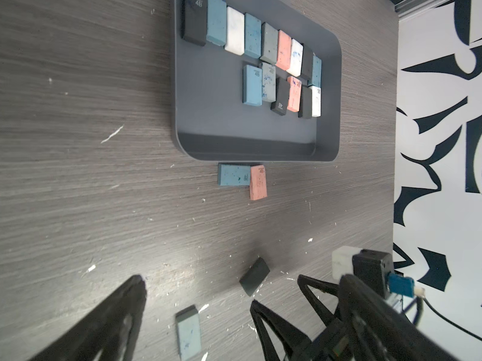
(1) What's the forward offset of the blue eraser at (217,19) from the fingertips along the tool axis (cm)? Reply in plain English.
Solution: In the gripper's forward direction, the gap from the tips to the blue eraser at (217,19) measures 21.8 cm.
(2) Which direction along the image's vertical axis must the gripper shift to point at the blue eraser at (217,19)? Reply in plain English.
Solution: To point straight at the blue eraser at (217,19), the robot's hand shifts in its camera picture up.
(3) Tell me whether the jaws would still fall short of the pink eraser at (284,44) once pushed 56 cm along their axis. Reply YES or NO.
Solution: NO
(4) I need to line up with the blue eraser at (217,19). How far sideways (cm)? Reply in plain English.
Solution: Taken left-right from the claw, the blue eraser at (217,19) is located 2.3 cm left.
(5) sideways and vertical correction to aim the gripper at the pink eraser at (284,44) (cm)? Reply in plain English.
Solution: Lining the jaws up with the pink eraser at (284,44) requires a translation of 6.7 cm right and 11.3 cm up.
